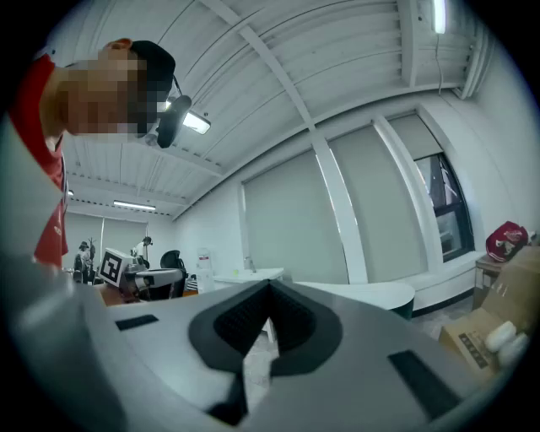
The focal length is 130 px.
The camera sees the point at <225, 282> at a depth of 156 cm.
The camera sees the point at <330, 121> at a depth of 154 cm.
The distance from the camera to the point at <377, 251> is 124 cm.
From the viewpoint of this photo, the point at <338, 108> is 131 cm away.
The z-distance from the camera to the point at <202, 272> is 230 cm.
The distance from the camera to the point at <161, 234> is 383 cm.
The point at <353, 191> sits 149 cm from the camera.
